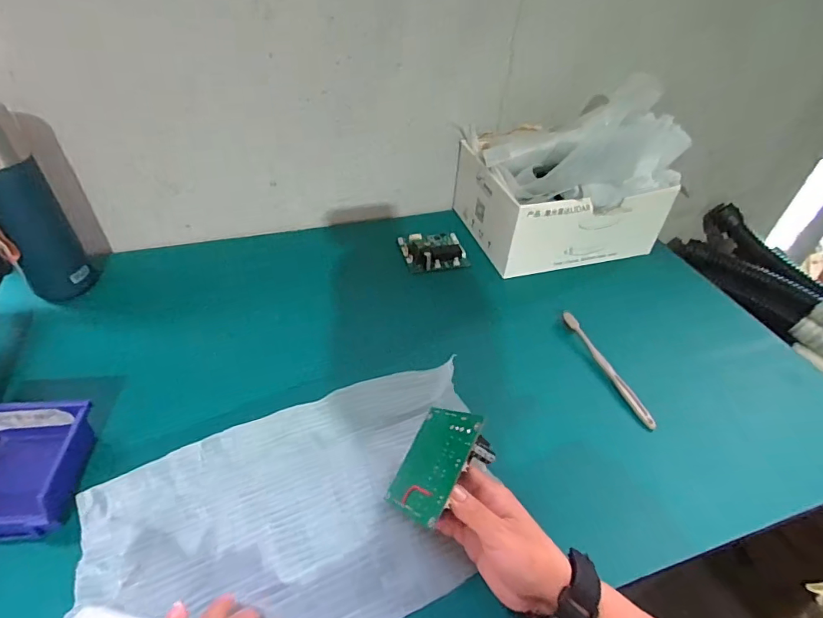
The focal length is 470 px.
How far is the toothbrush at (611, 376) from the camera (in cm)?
55.7
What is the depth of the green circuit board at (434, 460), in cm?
39.8
